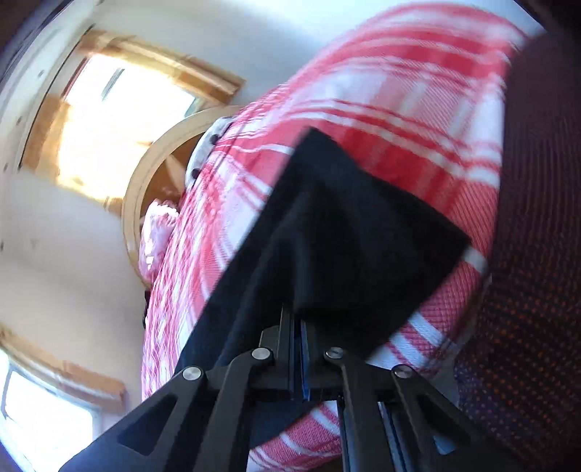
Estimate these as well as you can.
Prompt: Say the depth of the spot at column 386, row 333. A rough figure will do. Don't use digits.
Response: ten centimetres

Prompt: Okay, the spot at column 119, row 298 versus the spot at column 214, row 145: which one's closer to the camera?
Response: the spot at column 214, row 145

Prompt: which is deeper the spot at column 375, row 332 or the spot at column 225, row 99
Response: the spot at column 225, row 99

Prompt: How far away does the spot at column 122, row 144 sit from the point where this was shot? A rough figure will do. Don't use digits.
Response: one hundred thirty-three centimetres

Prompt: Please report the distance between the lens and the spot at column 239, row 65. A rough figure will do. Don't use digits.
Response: one hundred forty-two centimetres

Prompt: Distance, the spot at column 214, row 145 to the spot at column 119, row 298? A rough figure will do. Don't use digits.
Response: one hundred eighty-six centimetres

